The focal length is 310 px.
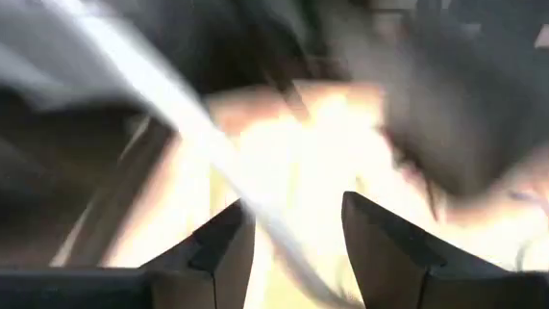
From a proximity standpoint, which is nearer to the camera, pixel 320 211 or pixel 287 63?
pixel 287 63

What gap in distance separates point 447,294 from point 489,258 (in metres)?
0.234

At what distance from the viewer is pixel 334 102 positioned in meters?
0.378

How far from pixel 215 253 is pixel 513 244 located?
27.2cm

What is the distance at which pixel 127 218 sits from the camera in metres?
0.295

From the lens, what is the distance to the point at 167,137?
0.360 metres

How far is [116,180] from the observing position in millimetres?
307

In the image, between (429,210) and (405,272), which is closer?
(405,272)

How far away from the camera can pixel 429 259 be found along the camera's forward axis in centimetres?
6.2

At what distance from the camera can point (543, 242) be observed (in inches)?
9.47

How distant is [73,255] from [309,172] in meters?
0.218

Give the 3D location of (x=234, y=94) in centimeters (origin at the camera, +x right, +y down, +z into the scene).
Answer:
(-1.3, -1.9, 9.9)

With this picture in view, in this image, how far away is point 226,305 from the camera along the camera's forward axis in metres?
0.069

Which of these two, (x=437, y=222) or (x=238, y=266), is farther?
(x=437, y=222)

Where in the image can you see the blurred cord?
(194, 131)

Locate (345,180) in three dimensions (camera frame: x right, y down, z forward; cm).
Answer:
(6.8, 2.5, 29.9)

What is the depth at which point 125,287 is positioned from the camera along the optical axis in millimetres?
34

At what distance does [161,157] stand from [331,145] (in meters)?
0.187
